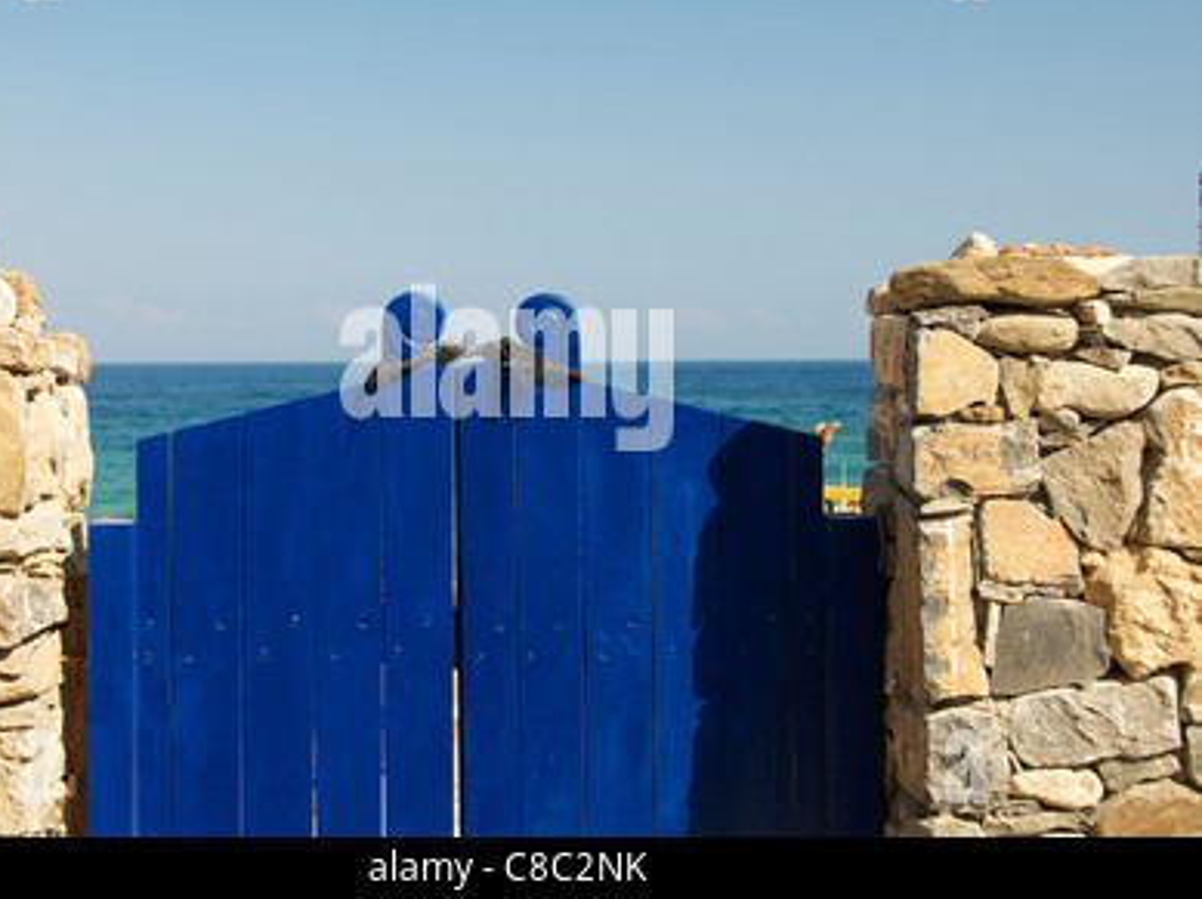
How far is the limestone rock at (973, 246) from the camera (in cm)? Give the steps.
Opposite edges: (951, 253), (998, 250)
True span: about 11.7 cm
Apparent span = sqrt((998 - 951)^2 + (253 - 250)^2) = 47 px
Focal length: about 1060 px
Depth = focal length * true span / apparent span = 1060 * 11.7 / 47 = 263.9 cm
